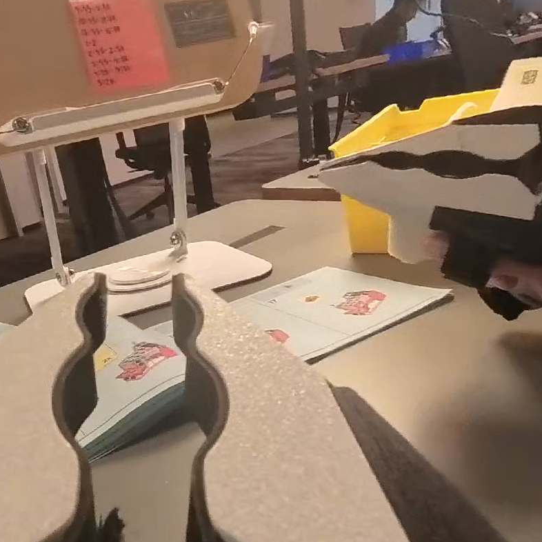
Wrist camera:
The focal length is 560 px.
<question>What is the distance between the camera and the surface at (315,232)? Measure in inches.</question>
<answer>Approximately 25.9 in.</answer>
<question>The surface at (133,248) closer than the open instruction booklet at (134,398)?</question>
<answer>no</answer>
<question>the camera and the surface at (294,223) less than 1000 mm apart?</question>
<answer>yes</answer>
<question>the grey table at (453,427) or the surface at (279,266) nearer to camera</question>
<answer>The grey table at (453,427).</answer>
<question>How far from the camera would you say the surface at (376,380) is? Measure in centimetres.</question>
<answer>Close to 33.6 cm.</answer>
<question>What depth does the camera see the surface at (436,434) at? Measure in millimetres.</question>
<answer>Close to 283 mm.</answer>
